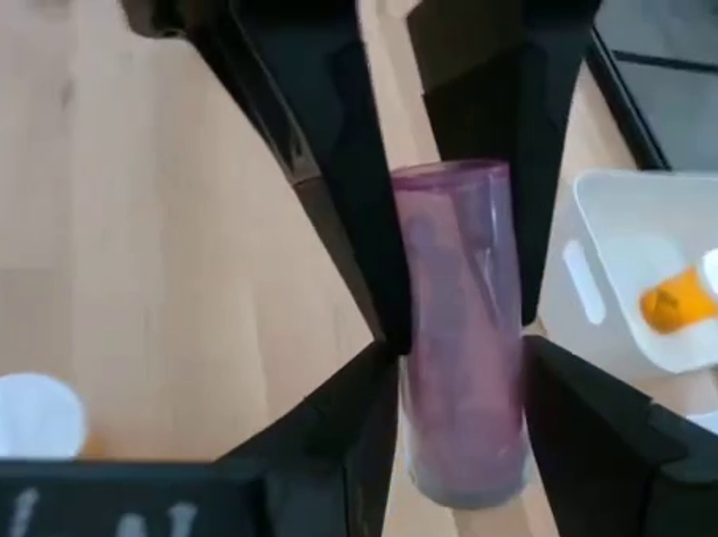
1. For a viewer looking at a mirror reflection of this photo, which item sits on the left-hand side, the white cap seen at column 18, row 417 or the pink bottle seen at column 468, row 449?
the pink bottle
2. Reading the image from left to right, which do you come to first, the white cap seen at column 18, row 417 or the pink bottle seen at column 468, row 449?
the white cap
